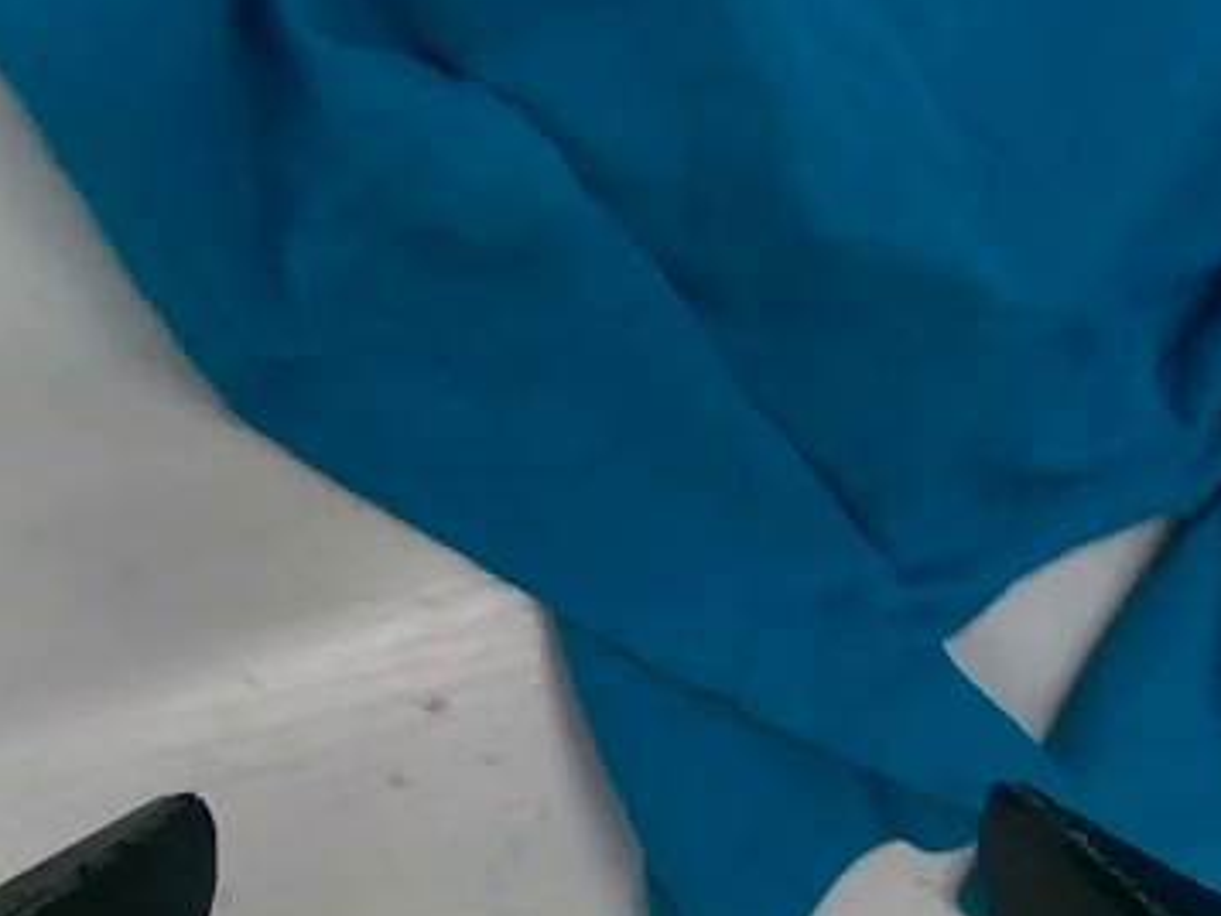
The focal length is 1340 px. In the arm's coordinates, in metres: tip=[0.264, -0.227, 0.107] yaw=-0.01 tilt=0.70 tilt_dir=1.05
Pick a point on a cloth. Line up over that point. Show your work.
Cloth: at (781, 196)
Where the gripper would land: (405, 598)
Offset right in the picture: about 0.061 m
Offset up in the picture: about 0.070 m
Picture right, in the arm's axes = (cos(yaw), sin(yaw)) = (cos(-0.01), sin(-0.01)) = (1.000, -0.010)
Picture up, in the arm's axes = (-sin(yaw), cos(yaw)) = (0.010, 1.000)
Move = offset right * picture right + offset up * picture up = 0.061 * (1.000, -0.010) + 0.070 * (0.010, 1.000) = (0.062, 0.069) m
New position = tip + move = (0.264, -0.227) + (0.062, 0.069) = (0.326, -0.158) m
Length of the move = sqrt(0.062^2 + 0.069^2) = 0.093 m
Lined up to begin with (within 0.02 m)? 0.093 >= 0.02, so no
